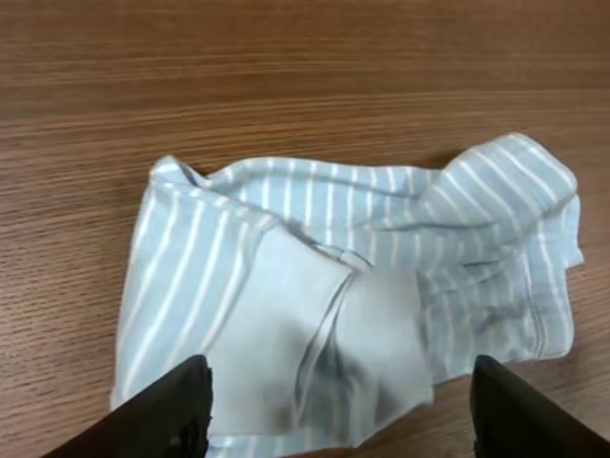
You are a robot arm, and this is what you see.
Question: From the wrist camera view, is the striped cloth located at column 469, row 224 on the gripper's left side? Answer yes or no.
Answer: no

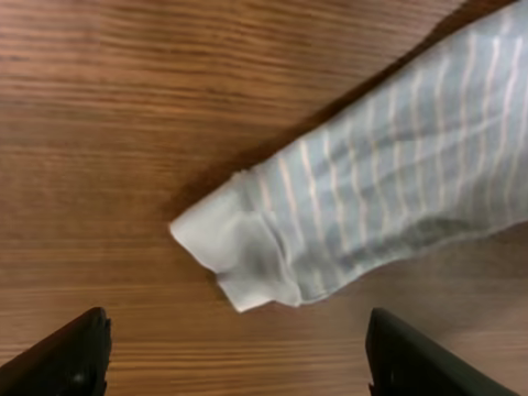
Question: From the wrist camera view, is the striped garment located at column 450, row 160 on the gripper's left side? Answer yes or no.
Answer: no

